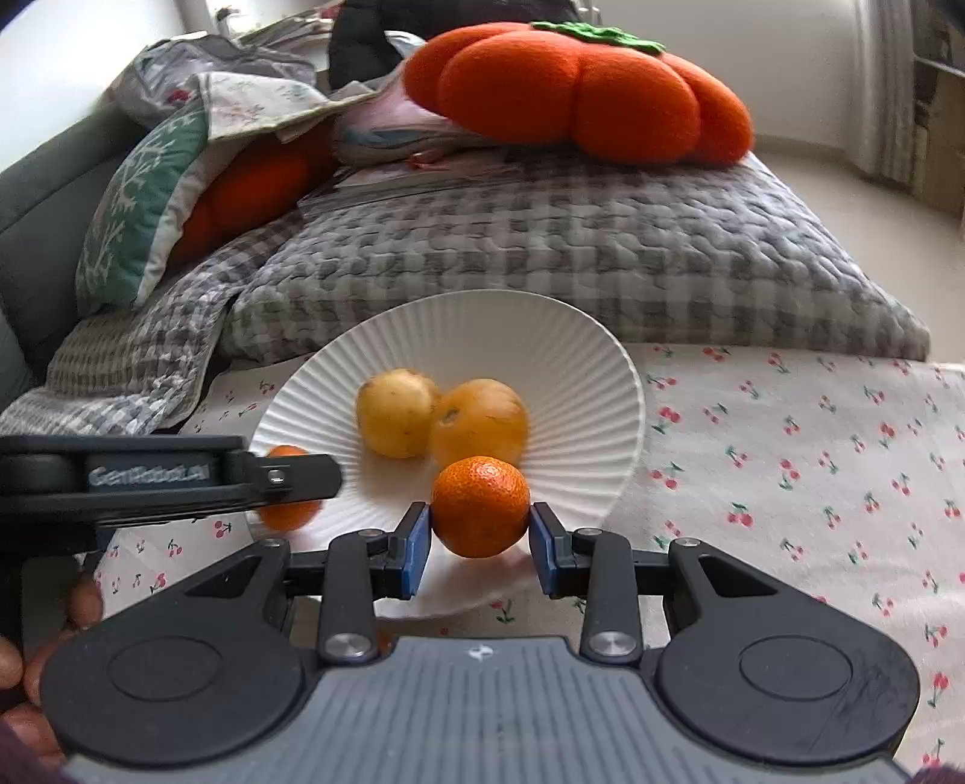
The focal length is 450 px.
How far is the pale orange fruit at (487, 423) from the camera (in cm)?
21.3
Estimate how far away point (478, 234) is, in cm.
30.7
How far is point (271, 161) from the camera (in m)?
0.46
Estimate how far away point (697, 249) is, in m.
0.26
